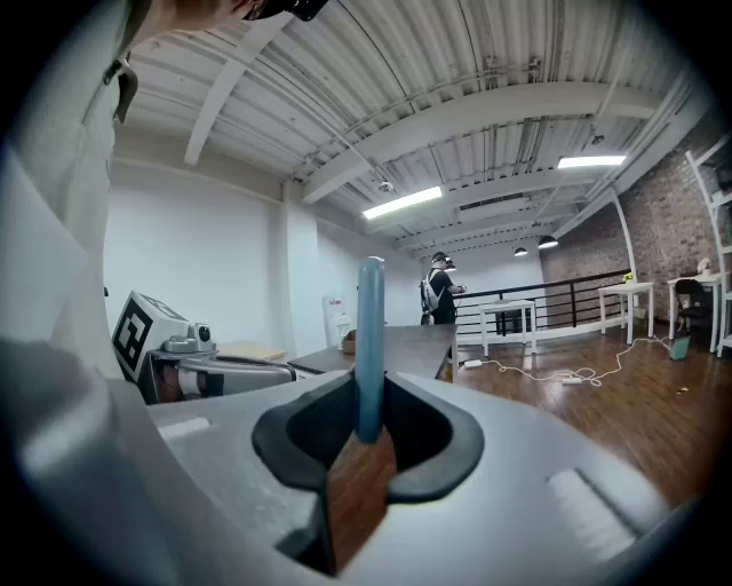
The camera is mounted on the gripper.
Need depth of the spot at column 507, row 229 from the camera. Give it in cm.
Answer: 421.9 centimeters.
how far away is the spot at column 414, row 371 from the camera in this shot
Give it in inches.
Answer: 25.1 inches.
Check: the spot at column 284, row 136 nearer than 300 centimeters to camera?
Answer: Yes.
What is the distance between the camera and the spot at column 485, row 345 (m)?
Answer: 2.246 meters.
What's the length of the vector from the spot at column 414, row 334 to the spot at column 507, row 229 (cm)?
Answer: 512.0 centimeters.
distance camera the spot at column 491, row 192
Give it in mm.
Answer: 2501 millimeters.
